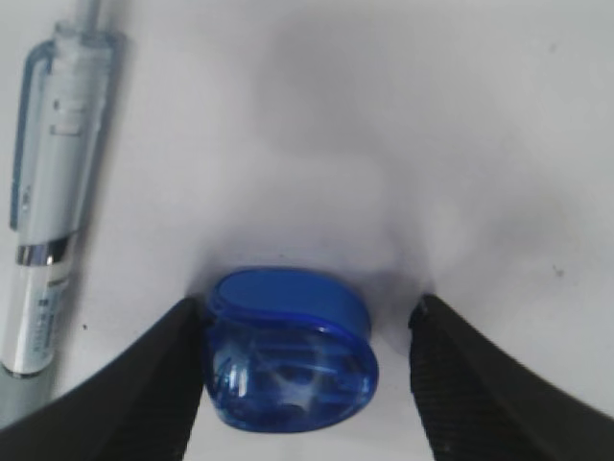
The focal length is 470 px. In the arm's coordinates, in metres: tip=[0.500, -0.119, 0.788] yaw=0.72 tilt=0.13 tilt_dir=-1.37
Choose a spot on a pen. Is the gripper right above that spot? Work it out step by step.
Pen: at (48, 221)
Spot straight below the gripper: (304, 310)
Gap right in the picture ≈ -0.053 m
Gap up in the picture ≈ 0.031 m
Picture right, in the arm's axes = (cos(yaw), sin(yaw)) = (cos(0.72), sin(0.72)) = (0.752, 0.659)
Picture up, in the arm's axes = (-sin(yaw), cos(yaw)) = (-0.659, 0.752)
Move = gap right × picture right + gap up × picture up = -0.053 × (0.752, 0.659) + 0.031 × (-0.659, 0.752) = (-0.060, -0.012) m
New position = tip + move = (0.500, -0.119) + (-0.060, -0.012) = (0.440, -0.131) m
Length of the move = √((-0.060)² + (-0.012)²) = 0.061 m
Lined up (within 0.02 m)? 0.061 ≥ 0.02, so no
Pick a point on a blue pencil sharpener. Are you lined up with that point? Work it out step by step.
Blue pencil sharpener: at (289, 351)
Spot straight below the gripper: (304, 310)
Gap right in the picture ≈ -0.003 m
Gap up in the picture ≈ 0.008 m (measured parallel to the ground, though from here the point appears below the landing spot)
Picture right, in the arm's axes = (cos(yaw), sin(yaw)) = (cos(0.72), sin(0.72)) = (0.752, 0.659)
Picture up, in the arm's axes = (-sin(yaw), cos(yaw)) = (-0.659, 0.752)
Move = gap right × picture right + gap up × picture up = -0.003 × (0.752, 0.659) + 0.008 × (-0.659, 0.752) = (-0.008, 0.004) m
New position = tip + move = (0.500, -0.119) + (-0.008, 0.004) = (0.492, -0.115) m
Length of the move = √((-0.008)² + 0.004²) = 0.009 m
Lined up (within 0.02 m)? 0.009 < 0.02, so yes
